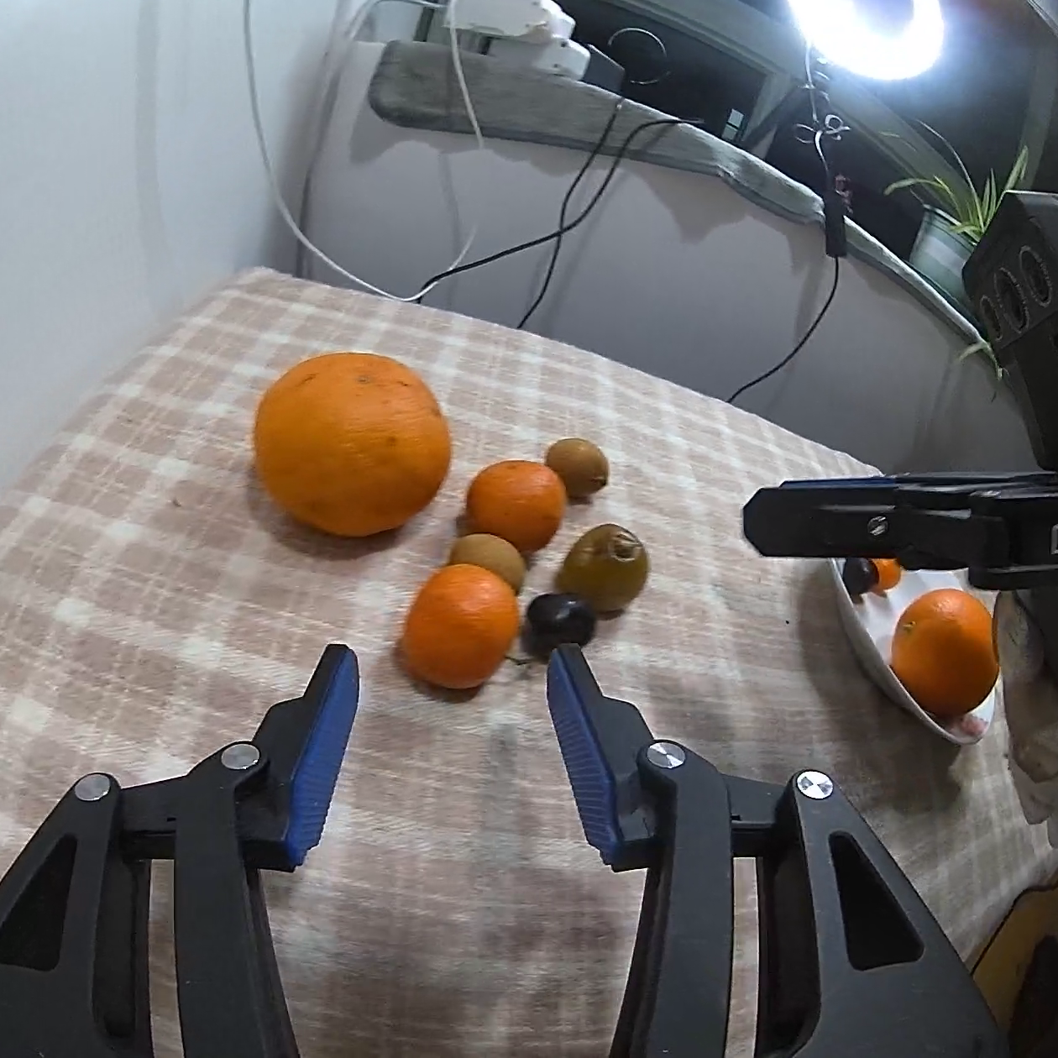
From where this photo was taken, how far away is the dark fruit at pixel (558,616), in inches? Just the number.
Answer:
6.6
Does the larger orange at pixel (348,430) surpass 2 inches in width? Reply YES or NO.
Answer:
YES
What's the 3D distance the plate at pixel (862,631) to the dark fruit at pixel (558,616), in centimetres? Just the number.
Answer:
14.9
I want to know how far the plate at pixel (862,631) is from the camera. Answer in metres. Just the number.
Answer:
0.175
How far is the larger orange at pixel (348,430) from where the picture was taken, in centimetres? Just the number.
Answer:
15.9
